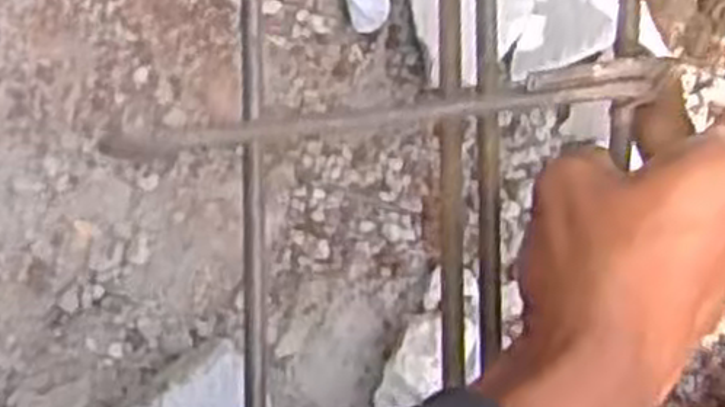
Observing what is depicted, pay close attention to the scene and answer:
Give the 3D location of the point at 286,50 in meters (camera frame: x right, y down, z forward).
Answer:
(-0.034, -0.069, 0.502)

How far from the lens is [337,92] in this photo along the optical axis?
20.00 inches

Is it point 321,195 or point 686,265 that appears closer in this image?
point 686,265

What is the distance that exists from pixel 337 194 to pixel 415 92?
59mm

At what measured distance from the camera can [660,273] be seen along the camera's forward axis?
32.1 cm

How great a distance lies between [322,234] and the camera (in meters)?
0.504

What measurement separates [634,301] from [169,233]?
23.8 centimetres

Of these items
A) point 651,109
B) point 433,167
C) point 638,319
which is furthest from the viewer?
point 433,167

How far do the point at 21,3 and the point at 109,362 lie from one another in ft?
0.532

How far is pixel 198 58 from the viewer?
49.6 centimetres

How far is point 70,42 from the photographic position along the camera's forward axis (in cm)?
49.6

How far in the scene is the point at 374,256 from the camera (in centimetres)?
50.9

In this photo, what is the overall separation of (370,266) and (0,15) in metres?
0.197

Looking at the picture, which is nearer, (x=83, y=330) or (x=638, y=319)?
(x=638, y=319)

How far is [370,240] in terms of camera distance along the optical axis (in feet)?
1.666

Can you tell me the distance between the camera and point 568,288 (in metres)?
0.324

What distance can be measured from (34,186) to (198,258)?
0.076 meters

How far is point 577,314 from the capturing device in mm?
318

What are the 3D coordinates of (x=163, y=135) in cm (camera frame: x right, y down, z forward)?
(-8.7, -3.0, 49.0)

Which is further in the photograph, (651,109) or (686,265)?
(651,109)

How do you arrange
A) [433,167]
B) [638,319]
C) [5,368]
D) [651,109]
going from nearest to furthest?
1. [638,319]
2. [651,109]
3. [5,368]
4. [433,167]

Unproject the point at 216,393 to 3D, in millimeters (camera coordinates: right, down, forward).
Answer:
(-54, 71, 417)

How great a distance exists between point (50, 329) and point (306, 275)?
112 millimetres
